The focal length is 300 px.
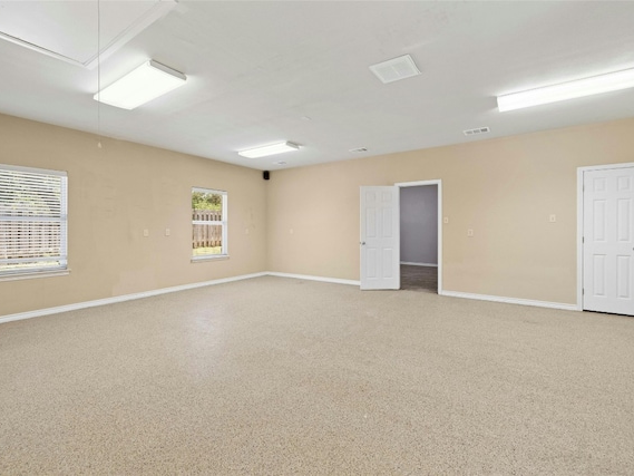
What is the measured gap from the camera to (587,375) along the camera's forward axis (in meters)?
2.42

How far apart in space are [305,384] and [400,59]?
2.83 meters

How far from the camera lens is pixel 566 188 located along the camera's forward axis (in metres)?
4.39

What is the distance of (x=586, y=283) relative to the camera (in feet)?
14.0

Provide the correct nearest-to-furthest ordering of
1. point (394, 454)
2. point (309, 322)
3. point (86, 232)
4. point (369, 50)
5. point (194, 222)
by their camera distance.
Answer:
point (394, 454)
point (369, 50)
point (309, 322)
point (86, 232)
point (194, 222)

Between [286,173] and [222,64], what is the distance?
15.7ft

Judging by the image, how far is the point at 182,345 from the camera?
3.15 m

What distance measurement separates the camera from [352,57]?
2569 mm

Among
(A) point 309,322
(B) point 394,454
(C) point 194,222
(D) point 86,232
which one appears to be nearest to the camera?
(B) point 394,454

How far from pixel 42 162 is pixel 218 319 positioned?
132 inches

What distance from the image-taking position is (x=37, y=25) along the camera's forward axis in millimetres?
2062

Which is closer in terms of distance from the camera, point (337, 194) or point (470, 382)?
point (470, 382)

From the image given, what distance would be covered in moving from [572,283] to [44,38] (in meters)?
6.54

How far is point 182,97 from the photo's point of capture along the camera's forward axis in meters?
3.39

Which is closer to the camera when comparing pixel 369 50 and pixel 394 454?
pixel 394 454

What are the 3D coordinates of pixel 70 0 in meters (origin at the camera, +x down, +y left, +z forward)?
(-1.45, 1.50, 1.84)

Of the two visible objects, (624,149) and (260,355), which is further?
(624,149)

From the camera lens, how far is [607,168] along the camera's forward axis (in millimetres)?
4126

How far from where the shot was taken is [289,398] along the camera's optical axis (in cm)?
215

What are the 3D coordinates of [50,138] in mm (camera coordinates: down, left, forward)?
(-1421, 3812, 4323)

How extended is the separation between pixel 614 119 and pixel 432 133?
2381 millimetres

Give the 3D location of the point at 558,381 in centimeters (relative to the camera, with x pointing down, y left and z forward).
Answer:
(114, -192, 232)

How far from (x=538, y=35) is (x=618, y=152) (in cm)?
310
